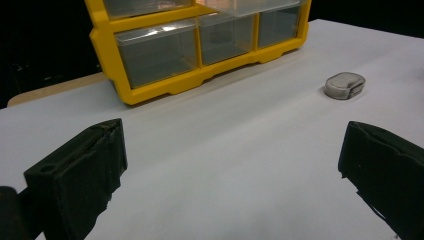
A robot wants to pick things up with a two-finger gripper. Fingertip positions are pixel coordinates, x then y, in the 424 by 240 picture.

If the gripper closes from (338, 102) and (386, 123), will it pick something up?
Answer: No

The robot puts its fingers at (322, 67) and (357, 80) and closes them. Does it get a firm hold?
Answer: No

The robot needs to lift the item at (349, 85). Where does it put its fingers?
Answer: [[324, 80], [363, 96]]

